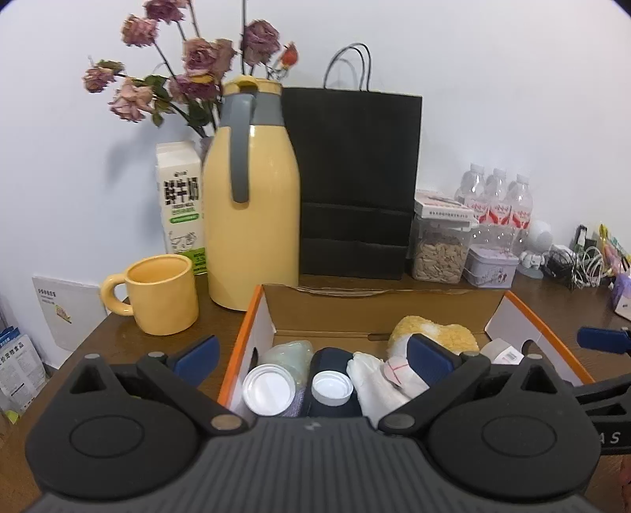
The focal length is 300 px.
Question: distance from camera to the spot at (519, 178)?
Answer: Roughly 20.3 in from the viewpoint.

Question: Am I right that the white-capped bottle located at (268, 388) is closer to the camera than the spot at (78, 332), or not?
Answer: yes

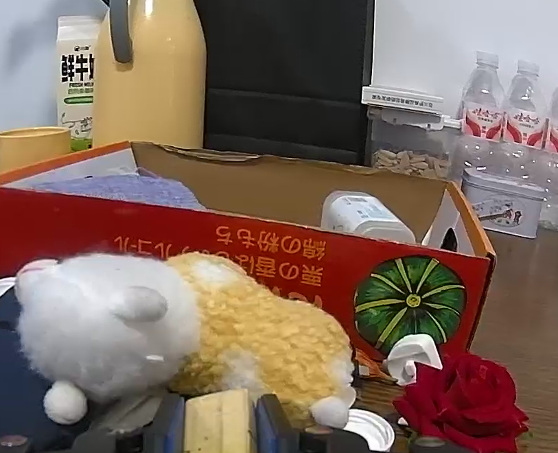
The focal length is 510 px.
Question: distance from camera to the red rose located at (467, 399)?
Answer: Roughly 7.7 in from the viewpoint.

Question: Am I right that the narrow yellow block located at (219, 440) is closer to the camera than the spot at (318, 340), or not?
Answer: yes

